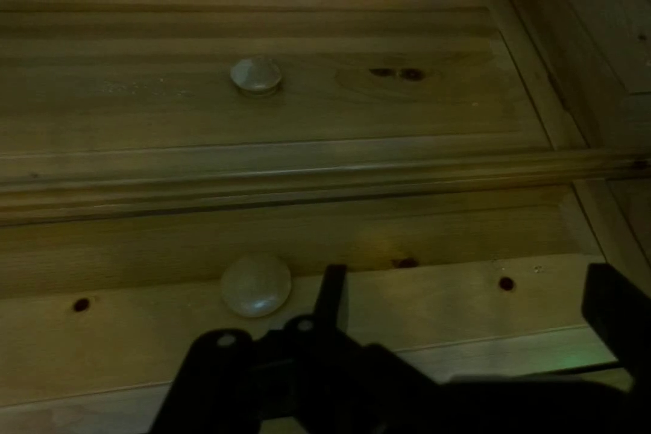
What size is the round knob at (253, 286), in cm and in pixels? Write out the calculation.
Actual span ≈ 4.3 cm
Opposite edges: (221, 286), (290, 286)
Apparent span = 290 - 221 = 69 px
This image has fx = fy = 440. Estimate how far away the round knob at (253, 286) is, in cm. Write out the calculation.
Depth = focal length × actual span / apparent span = 440 × 4.3 / 69 = 27.4 cm
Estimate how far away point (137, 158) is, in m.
0.342
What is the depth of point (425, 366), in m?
0.281
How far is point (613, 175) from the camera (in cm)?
39.6
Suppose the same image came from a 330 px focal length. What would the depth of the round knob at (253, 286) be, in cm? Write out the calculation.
Depth = focal length × actual span / apparent span = 330 × 4.3 / 69 = 20.6 cm
